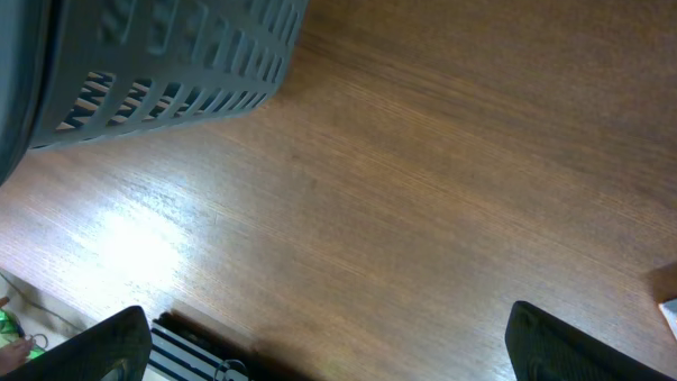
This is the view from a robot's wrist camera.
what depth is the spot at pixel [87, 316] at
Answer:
44.0 centimetres
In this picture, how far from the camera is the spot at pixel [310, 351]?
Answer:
38.4 centimetres
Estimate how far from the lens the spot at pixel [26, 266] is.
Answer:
44.6 centimetres
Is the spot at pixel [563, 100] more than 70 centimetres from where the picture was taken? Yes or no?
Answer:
no
